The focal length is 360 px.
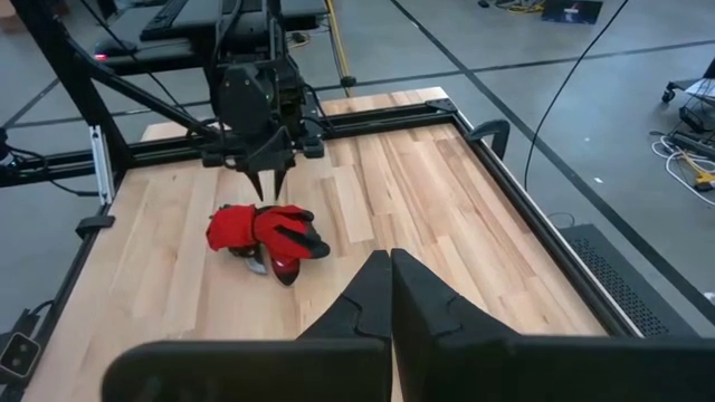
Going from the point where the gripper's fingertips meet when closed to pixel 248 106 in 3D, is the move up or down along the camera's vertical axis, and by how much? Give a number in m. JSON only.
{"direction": "up", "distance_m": 0.136}

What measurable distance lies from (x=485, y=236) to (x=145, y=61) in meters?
1.082

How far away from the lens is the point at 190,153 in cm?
77.3

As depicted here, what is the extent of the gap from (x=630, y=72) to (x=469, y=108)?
4.880 ft

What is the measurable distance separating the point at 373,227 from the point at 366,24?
4.014 metres

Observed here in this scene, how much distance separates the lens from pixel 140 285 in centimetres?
54.4

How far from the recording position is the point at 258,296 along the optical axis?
52.1 cm

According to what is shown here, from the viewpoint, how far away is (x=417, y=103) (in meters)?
0.898

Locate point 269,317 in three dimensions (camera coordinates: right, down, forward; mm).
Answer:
(-116, 156, 495)

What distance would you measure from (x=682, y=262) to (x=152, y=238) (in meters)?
2.021

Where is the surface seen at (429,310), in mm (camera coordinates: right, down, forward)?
(14, 20, 68)

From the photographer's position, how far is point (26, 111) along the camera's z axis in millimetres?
2806

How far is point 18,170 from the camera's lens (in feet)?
2.427

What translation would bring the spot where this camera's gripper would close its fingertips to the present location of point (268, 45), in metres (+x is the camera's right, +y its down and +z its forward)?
(-0.123, -0.227, 0.363)

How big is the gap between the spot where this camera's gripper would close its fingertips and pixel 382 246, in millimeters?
474

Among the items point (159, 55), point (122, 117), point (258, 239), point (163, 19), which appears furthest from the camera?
point (122, 117)

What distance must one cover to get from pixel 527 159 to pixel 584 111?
2.576ft

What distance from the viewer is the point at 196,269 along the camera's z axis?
22.06 inches

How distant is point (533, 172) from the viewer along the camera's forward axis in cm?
205.3

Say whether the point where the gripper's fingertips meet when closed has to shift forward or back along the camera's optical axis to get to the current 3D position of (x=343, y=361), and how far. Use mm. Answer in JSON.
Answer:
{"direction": "back", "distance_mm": 75}

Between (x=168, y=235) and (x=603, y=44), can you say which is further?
(x=603, y=44)

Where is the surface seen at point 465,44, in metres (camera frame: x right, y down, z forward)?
(1.071, -1.546, 3.476)

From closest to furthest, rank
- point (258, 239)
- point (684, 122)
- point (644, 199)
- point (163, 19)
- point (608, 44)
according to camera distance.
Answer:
point (258, 239) < point (163, 19) < point (644, 199) < point (684, 122) < point (608, 44)

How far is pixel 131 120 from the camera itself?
8.646 feet

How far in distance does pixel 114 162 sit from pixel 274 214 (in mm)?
434

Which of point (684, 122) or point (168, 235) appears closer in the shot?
point (168, 235)

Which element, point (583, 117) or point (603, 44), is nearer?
point (583, 117)
